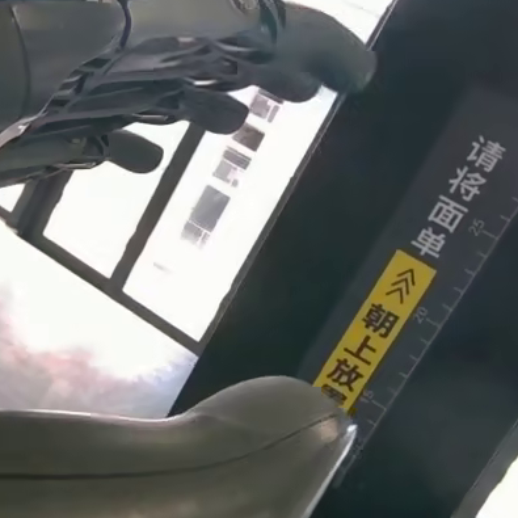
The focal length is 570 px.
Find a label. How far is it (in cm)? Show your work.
Position in the image: (421, 282)
Opposite edges: (370, 253), (456, 307)
Span in the image = √((456 - 370)² + (307 - 253)²) = 102 px
Real span ≈ 3.1 cm
Distance = focal length × real span / span in the image = 570 × 3.1 / 102 = 17.3 cm
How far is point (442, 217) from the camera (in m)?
0.179
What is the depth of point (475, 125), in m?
0.175
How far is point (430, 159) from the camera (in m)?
0.181
